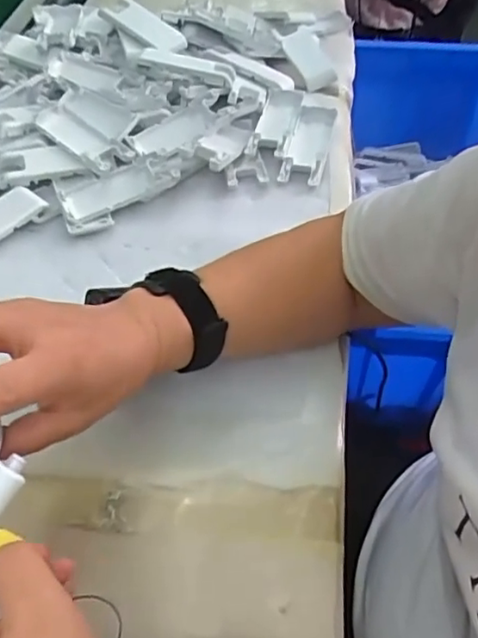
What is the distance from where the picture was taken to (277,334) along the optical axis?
0.436m

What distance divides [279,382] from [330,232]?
0.378 ft

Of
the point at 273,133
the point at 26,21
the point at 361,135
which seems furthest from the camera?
the point at 361,135

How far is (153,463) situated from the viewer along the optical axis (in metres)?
0.386

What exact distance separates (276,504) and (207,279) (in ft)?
0.516

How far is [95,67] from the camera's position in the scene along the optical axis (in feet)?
2.065

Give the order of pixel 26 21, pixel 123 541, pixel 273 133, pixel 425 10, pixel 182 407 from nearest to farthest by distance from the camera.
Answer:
pixel 123 541
pixel 182 407
pixel 273 133
pixel 26 21
pixel 425 10

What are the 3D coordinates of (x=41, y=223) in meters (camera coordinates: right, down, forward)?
(-0.172, -0.083, 0.526)

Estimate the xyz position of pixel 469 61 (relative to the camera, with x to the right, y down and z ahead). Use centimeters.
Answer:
(32.9, -36.6, 84.4)

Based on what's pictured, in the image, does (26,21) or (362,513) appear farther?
(26,21)

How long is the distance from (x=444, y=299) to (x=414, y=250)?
34 mm

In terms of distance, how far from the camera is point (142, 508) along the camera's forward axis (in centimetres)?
37.2

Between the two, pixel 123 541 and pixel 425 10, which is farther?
pixel 425 10

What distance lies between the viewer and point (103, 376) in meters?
0.314

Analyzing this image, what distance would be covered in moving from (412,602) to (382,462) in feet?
0.803

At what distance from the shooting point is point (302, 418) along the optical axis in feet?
1.367

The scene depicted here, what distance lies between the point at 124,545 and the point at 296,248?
9.02 inches

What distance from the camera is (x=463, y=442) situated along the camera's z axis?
0.313 metres

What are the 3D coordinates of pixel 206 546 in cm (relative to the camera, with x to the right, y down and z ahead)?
(-1.9, 13.5, 35.7)

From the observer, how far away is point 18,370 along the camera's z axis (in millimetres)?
272

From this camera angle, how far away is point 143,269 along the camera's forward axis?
51.1 centimetres

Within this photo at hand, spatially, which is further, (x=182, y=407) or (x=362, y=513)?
(x=362, y=513)

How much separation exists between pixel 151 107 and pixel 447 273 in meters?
0.375
